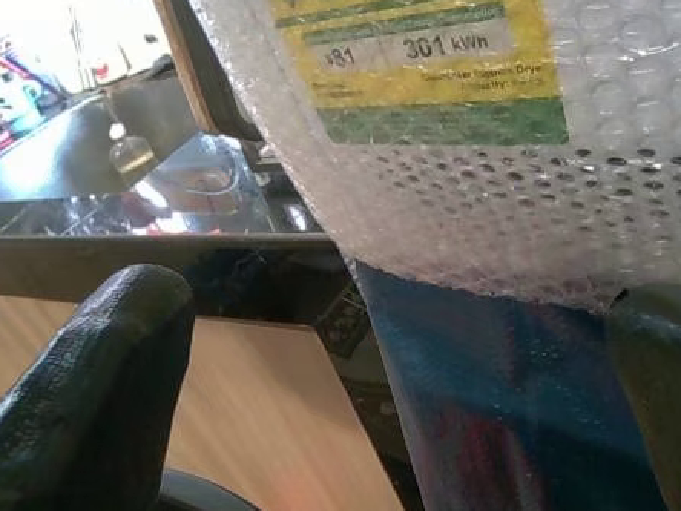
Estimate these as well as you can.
Question: From this vantage point, how far off is the surface at (345, 200) in cm? Roughly is fine. Number only.
Answer: 22

Question: What is the true 3D distance from the surface at (240, 11) to the surface at (620, 258) in cm? Roughly is fine. Number only.
Answer: 13

Question: distance the surface at (405, 161) and the surface at (678, 62)
Measure in cm. Roughly is fine. Number only.
Answer: 8

